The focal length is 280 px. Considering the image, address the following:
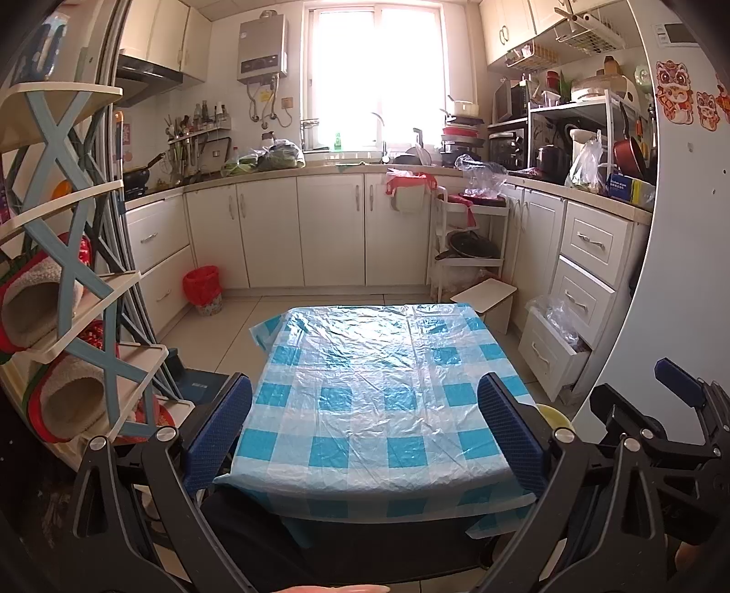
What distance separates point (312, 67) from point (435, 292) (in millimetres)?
1870

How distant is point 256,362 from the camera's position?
1164 mm

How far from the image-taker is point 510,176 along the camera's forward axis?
46.10 inches

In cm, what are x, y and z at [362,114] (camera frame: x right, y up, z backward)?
(-0.6, 131.9, -173.2)

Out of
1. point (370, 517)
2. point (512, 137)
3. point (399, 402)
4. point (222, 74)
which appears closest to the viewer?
point (370, 517)

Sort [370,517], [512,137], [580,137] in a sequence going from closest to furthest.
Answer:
[370,517], [580,137], [512,137]

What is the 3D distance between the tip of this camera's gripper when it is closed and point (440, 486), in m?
0.29

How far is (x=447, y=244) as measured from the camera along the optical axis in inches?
57.07

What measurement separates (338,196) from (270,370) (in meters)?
1.15

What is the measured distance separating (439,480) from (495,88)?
227.8 centimetres

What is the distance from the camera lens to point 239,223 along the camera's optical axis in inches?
58.77

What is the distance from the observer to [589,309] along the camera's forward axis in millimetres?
715

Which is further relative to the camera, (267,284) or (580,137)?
(267,284)

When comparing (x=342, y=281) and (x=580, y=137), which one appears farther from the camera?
(x=342, y=281)

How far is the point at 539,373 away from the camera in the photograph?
884 millimetres

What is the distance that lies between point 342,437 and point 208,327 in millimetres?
1318

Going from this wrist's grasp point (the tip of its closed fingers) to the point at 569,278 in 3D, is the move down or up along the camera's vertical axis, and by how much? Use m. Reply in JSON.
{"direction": "up", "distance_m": 0.099}

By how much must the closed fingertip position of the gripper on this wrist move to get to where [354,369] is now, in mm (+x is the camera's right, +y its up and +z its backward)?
(-16, -105, -396)

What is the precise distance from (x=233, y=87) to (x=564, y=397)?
2691 millimetres

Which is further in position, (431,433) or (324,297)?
(324,297)

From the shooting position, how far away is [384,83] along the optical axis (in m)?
1.62

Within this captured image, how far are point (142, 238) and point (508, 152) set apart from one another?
2094 millimetres

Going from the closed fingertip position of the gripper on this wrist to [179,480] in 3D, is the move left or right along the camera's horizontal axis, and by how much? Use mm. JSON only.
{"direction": "left", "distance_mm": 47}

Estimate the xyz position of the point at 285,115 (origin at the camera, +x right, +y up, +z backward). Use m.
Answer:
(-0.550, 1.297, -1.656)

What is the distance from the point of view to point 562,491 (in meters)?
0.04

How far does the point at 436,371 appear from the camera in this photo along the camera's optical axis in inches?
20.26

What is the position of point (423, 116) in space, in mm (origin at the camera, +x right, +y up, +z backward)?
(439, 1301, -1696)
